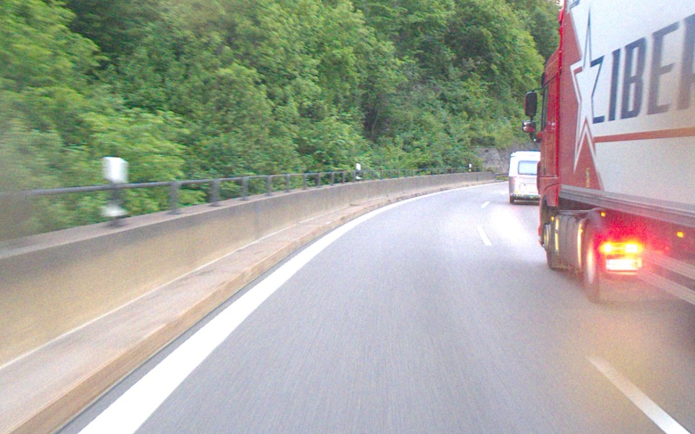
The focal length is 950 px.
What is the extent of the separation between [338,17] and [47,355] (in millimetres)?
63962

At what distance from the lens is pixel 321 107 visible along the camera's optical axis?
64833mm

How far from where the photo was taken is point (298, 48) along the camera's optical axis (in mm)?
59889

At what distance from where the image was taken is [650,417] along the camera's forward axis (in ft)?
20.2

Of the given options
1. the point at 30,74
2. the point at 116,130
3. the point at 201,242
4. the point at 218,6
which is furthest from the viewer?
the point at 218,6

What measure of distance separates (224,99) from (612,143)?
4361 centimetres

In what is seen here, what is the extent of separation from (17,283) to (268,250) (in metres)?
8.54

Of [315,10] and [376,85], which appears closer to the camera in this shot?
[315,10]

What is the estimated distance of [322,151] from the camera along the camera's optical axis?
5729cm

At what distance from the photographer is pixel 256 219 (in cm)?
1691

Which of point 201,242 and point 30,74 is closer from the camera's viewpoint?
point 201,242

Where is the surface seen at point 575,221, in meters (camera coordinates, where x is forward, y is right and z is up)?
(12.99, 3.15, -0.06)

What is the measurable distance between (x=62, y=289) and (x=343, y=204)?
22668 mm

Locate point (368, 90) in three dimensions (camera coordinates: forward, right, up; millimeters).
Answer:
(75643, 1692, 9701)

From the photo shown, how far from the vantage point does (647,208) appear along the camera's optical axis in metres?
9.24

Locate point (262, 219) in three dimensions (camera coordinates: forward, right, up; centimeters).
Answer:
(1750, -157, -4)

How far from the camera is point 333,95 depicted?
65701 mm

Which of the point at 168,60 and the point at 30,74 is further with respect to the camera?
the point at 168,60

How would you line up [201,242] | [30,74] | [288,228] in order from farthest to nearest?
[30,74] > [288,228] > [201,242]

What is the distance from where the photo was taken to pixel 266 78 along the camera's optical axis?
63.3 m

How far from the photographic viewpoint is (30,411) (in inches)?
206

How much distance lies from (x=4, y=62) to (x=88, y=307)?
114 ft

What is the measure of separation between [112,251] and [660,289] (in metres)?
5.61
